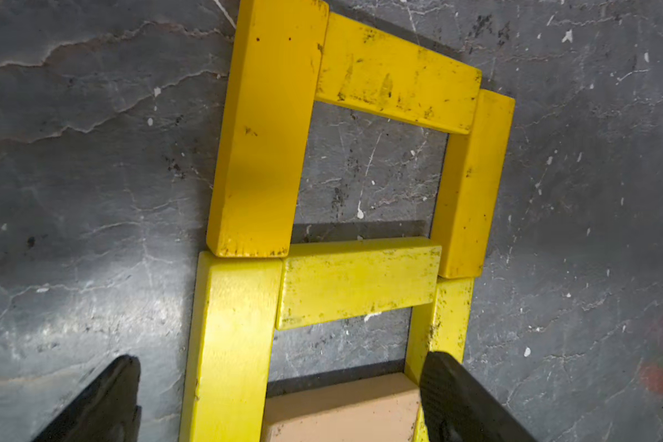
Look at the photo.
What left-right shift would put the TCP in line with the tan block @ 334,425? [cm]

Around 2.4 centimetres to the right.

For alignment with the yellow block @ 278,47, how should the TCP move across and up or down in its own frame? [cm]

It's 0.1 centimetres to the left and 6.6 centimetres up.

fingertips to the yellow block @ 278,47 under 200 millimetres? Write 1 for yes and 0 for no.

1

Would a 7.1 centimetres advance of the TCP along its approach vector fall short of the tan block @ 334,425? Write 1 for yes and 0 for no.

0

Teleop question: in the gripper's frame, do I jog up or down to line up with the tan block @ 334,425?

In the tool frame, pointing straight at the tan block @ 334,425 requires the gripper to move down.

